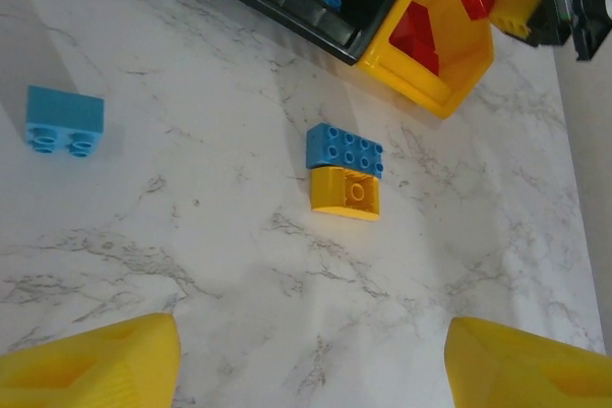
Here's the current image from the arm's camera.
Q: Would swinging the camera left bring the lone blue brick at x=64, y=122 closer to the middle of the image?
A: Yes
Q: Would cropping away the right half of this picture keep the lone blue brick at x=64, y=122 in view?
A: Yes
Q: With scissors working down from the picture's top, which of the yellow brick at x=346, y=192 or the lone blue brick at x=64, y=122 do they reach first?
A: The lone blue brick
Q: Would the camera flash's light be stronger by the time it reached the yellow brick at x=346, y=192 than at the lone blue brick at x=64, y=122?
A: No
Q: If a robot cleared objects in order of distance from the camera, farthest first, would the lone blue brick at x=64, y=122 be cleared before the yellow brick at x=346, y=192?
A: No
